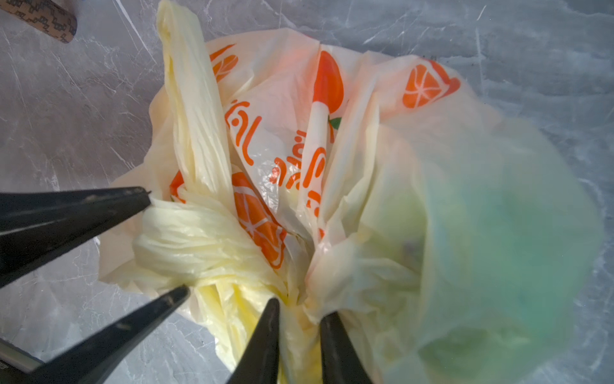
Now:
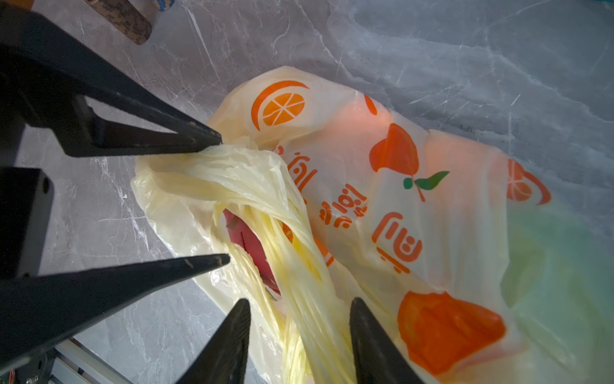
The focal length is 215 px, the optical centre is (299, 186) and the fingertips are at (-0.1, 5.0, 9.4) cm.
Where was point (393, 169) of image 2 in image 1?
[321, 101]
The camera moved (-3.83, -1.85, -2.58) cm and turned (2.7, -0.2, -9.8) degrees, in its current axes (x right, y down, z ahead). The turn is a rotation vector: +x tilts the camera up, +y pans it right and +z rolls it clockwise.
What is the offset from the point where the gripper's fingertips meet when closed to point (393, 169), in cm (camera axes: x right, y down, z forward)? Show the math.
Same point in image 1: (321, 101)
Lens distortion: small
With the camera's turn undone = (321, 101) rotated by (-2.7, 0.2, 9.8) degrees = (334, 117)
Disparity in x = 334 - 393 = -59 px
Pixels from centre = 334 - 299 = 35 px
Depth = (focal length * move right - pixels from centre * move ahead) / disparity = (215 * (-3.83) - 35 * (-2.58)) / (-59) = (-823.45 - (-90.3)) / (-59) = -733.15 / (-59) = 12.4 cm
Right of the camera = (x - centre x) * depth / focal length = (393 - 299) * 12.4 / 215 = 5.4 cm
Down from the camera = (y - centre y) * depth / focal length = (169 - 186) * 12.4 / 215 = -1.0 cm
From the fingertips = (right, down, depth) - fingertips = (5.4, -1.0, 12.4) - (-0.1, 5.0, 9.4) = (5.5, -6.0, 3.0) cm
Would the fingertips close on that exact spot? no
